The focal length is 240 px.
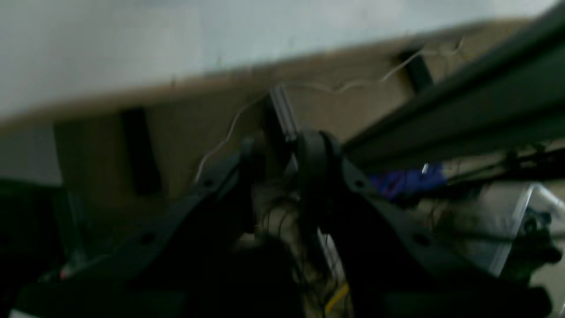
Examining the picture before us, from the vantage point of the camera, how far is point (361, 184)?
0.273ft

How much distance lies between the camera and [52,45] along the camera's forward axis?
0.166 metres

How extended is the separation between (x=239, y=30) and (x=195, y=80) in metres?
0.051

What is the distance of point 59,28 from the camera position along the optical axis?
167 mm

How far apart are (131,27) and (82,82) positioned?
0.172 ft

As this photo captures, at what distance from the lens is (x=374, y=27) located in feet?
0.637

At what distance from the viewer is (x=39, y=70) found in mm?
163

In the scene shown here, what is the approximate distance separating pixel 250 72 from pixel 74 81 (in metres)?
0.122

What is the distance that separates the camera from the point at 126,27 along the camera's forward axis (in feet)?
0.567

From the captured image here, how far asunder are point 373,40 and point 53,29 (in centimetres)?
23.7

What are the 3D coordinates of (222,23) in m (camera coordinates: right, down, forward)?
(-0.049, -0.104, 0.181)

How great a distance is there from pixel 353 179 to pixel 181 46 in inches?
6.44

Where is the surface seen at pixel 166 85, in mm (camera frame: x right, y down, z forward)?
(-87, -54, 172)

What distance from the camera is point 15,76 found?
6.35 inches

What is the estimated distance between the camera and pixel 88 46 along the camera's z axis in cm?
16.8

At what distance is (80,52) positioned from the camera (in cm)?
16.7

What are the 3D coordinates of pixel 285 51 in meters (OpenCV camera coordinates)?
(-0.001, -0.083, 0.182)

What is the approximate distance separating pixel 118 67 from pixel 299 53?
0.427 ft
